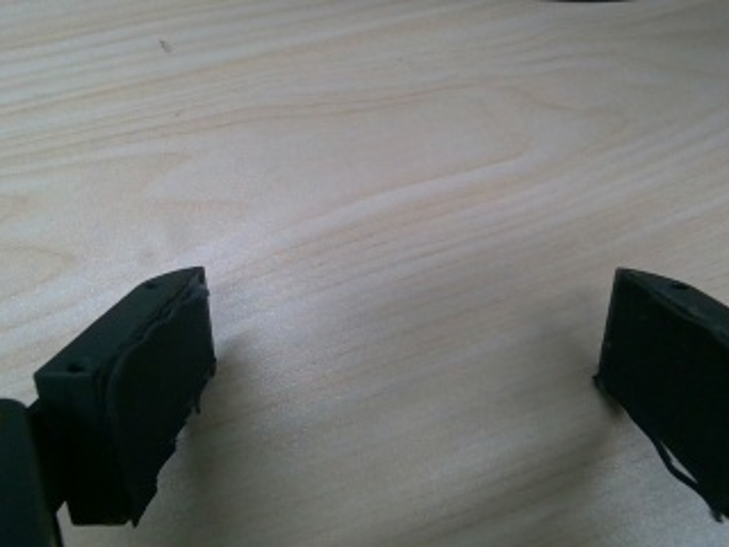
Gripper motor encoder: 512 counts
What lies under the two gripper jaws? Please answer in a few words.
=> A pale wooden surface
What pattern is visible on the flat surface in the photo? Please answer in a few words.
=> Streaky wood grain
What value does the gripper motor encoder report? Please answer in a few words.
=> 512 counts
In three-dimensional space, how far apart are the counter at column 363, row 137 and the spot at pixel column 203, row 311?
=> Roughly 74 mm.
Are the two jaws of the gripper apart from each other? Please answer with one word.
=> Yes
